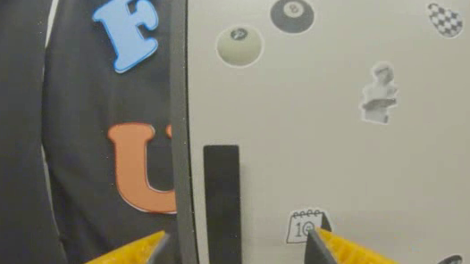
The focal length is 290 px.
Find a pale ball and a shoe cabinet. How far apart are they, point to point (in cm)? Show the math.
Pale ball: pixel (239, 45), depth ≈ 27.2 cm
Shoe cabinet: pixel (356, 144), depth ≈ 25.0 cm
Offset in the image plane ≈ 15.2 cm
Depth offset = 27.2 - 25.0 = 2.2 cm
Total distance = sqrt(offset in the image plane^2 + depth offset^2) = sqrt(15.2^2 + 2.2^2) = 15.4 cm
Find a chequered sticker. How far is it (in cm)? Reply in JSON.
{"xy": [446, 20], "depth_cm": 22.6}
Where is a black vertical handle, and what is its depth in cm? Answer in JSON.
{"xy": [223, 213], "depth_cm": 27.2}
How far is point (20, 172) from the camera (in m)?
0.86
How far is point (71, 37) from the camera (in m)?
1.02
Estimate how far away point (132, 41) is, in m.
0.96
